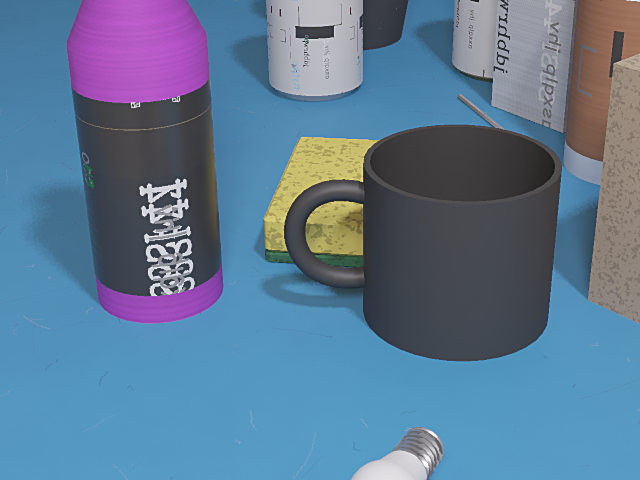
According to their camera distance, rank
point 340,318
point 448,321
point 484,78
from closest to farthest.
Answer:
point 448,321 → point 340,318 → point 484,78

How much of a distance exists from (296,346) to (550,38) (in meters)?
0.310

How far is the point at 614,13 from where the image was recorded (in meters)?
0.615

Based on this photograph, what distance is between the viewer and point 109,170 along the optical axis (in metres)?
0.501

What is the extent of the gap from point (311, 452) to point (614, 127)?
7.79 inches

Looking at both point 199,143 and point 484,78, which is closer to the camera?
point 199,143

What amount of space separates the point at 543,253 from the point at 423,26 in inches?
19.05

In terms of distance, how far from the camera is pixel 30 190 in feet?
2.194

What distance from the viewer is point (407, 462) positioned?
0.405 metres

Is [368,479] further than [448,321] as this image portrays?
No

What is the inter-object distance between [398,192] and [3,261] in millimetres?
232

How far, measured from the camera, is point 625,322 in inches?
20.81

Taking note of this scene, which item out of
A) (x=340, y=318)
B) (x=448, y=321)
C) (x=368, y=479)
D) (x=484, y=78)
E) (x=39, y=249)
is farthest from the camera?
(x=484, y=78)

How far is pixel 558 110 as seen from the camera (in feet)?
2.390

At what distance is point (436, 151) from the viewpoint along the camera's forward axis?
547mm

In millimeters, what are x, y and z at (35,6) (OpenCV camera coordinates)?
(-256, -210, 1014)

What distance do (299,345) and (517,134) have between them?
14.3cm

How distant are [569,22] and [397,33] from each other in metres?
0.224

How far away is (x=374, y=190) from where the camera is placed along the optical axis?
0.491m

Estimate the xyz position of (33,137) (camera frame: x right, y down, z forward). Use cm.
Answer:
(-18.8, -6.7, 74.1)

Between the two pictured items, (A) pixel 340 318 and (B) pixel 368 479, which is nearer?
(B) pixel 368 479

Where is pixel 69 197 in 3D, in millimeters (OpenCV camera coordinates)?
(-147, -25, 659)

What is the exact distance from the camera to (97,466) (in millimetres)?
442
